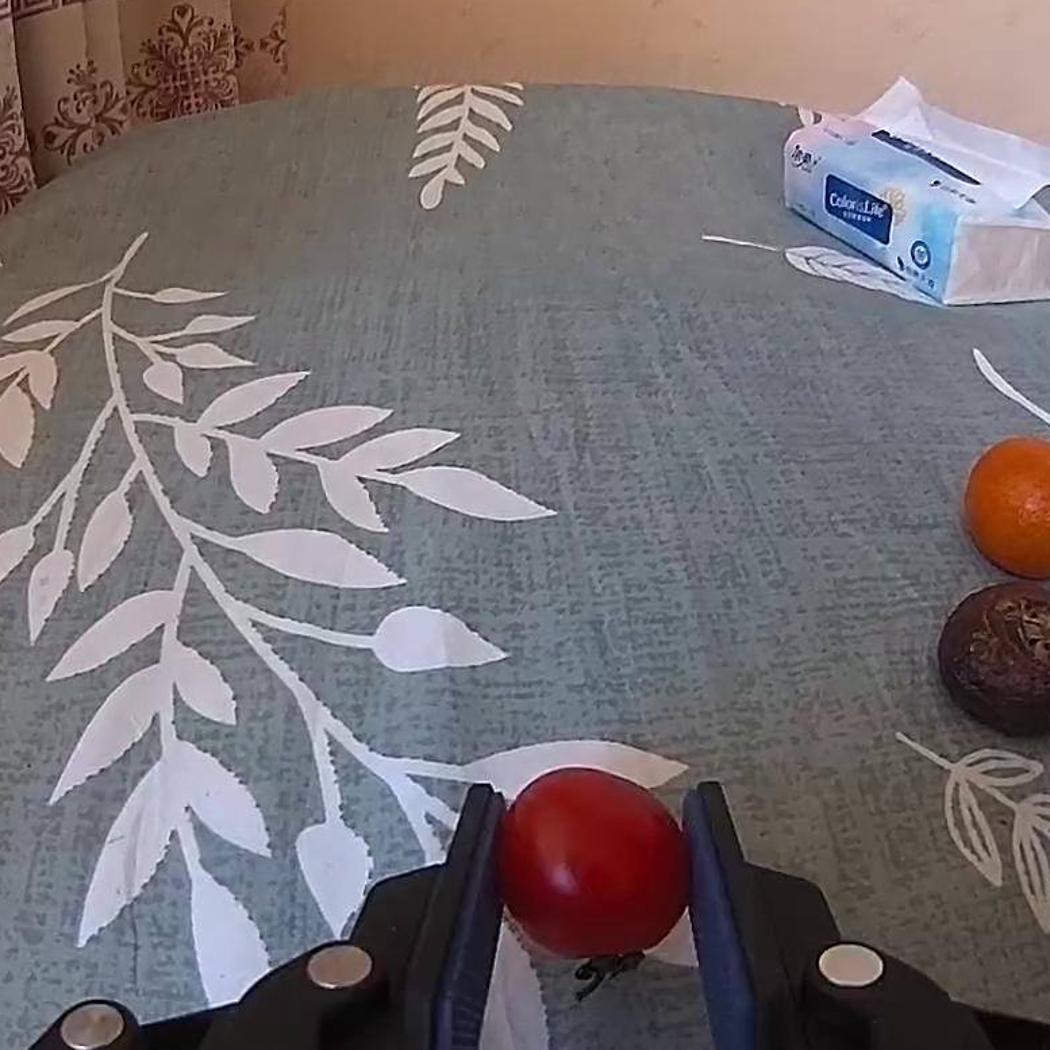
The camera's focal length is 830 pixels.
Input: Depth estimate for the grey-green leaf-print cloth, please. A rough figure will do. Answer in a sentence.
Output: It's about 238 mm away.
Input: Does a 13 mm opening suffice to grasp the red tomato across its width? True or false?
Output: false
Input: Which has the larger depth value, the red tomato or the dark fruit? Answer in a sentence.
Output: The dark fruit is deeper.
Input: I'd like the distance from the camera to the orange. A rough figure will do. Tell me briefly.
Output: Roughly 196 mm.
